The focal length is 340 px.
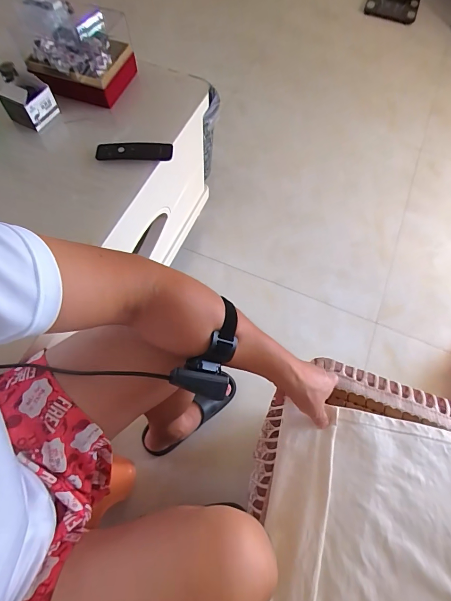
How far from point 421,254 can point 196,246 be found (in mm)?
731

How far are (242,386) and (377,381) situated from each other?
399mm

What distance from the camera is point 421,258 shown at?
42.59 inches

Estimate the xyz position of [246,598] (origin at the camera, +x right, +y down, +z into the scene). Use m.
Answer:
(0.021, 0.293, 0.330)

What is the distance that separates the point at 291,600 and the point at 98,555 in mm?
250

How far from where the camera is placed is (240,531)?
1.177 feet

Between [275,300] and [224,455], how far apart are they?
19.09 inches

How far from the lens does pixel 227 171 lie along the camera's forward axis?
1.256 metres

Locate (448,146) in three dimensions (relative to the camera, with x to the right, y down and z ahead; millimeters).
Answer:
(928, -642, 1397)

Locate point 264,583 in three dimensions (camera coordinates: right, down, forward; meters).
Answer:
(0.040, 0.291, 0.345)

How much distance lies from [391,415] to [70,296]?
1.650 feet

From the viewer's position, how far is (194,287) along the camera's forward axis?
394 mm

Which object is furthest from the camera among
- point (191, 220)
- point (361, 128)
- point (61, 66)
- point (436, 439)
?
point (361, 128)

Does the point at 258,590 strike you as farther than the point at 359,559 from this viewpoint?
No

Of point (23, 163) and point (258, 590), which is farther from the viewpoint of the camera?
point (23, 163)

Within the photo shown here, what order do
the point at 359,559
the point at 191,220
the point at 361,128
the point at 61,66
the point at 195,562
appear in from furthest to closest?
the point at 361,128, the point at 191,220, the point at 61,66, the point at 359,559, the point at 195,562

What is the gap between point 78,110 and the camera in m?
0.739

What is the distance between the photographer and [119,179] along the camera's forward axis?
25.04 inches

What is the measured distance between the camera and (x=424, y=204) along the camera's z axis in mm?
1231

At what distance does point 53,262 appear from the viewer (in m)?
0.294

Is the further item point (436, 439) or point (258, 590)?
point (436, 439)

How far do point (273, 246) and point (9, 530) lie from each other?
977 millimetres

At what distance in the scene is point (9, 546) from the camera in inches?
12.95
